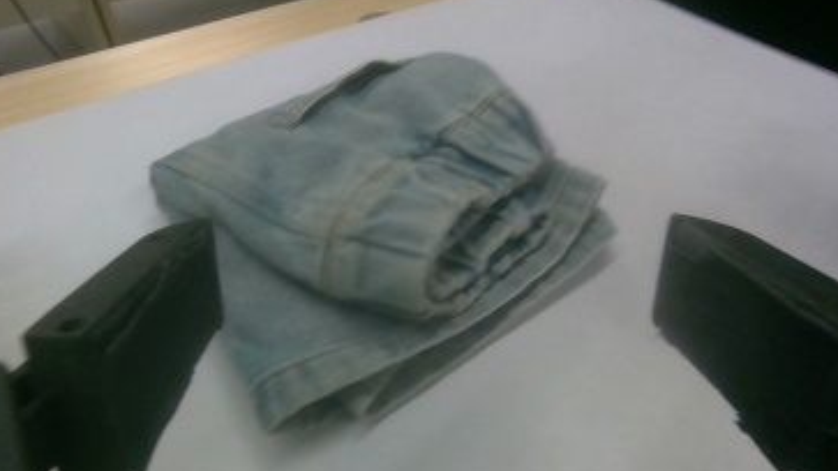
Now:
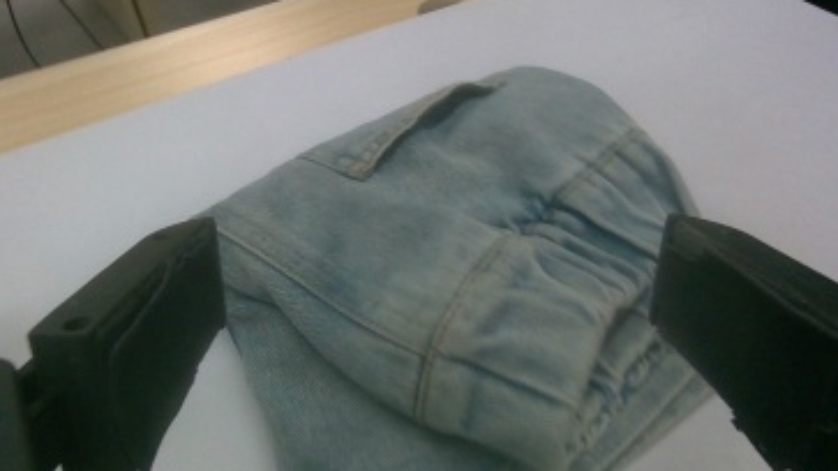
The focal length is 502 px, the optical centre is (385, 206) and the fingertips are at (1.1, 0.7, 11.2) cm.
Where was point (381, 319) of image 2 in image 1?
[297, 220]
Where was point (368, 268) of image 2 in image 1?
[290, 188]
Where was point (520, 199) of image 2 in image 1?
[415, 141]
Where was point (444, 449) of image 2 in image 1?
[349, 320]
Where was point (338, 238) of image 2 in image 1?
[269, 169]
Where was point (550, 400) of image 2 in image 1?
[413, 255]
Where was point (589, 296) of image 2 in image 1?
[450, 192]
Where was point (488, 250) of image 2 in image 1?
[380, 167]
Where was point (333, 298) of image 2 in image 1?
[262, 209]
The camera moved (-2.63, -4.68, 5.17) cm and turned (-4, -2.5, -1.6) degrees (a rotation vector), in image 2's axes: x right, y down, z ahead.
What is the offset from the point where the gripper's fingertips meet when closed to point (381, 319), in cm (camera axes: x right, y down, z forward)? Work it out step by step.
Match in image 1: (297, 220)
Lens distortion: small
Without the rotation = (297, 220) rotated by (4, 2.5, 1.6) degrees = (320, 183)
Shift in y = 183 - 319 = -136 px
Pixels from centre = 183 - 206 = -23 px
Depth = (focal length · move down - pixels from centre · move ahead) / shift = (502 · (-4.68) - (-23) · 5.17) / (-136) = (-2349.36 - (-118.91)) / (-136) = -2230.45 / (-136) = 16.4 cm
Right of the camera = (x - centre x) · depth / focal length = (381 - 385) · 16.4 / 502 = -0.1 cm
Down from the camera = (y - centre y) · depth / focal length = (319 - 206) · 16.4 / 502 = 3.7 cm
Offset = (right, down, depth) - fingertips = (-0.1, 3.7, 16.4) - (1.1, 0.7, 11.2) = (-1.2, 3.0, 5.2) cm
Would the fingertips close on that exact spot? no
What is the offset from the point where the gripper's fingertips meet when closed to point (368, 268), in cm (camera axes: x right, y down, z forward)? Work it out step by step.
Match in image 1: (290, 188)
Lens distortion: small
Without the rotation = (290, 188) rotated by (4, 2.5, 1.6) degrees = (313, 151)
Shift in y = 151 - 268 = -117 px
Pixels from centre = 151 - 206 = -55 px
Depth = (focal length · move down - pixels from centre · move ahead) / shift = (502 · (-4.68) - (-55) · 5.17) / (-117) = (-2349.36 - (-284.35)) / (-117) = -2065.01 / (-117) = 17.6 cm
Right of the camera = (x - centre x) · depth / focal length = (368 - 385) · 17.6 / 502 = -0.6 cm
Down from the camera = (y - centre y) · depth / focal length = (268 - 206) · 17.6 / 502 = 2.2 cm
Offset = (right, down, depth) - fingertips = (-0.6, 2.2, 17.6) - (1.1, 0.7, 11.2) = (-1.7, 1.5, 6.4) cm
Would the fingertips close on that exact spot? no
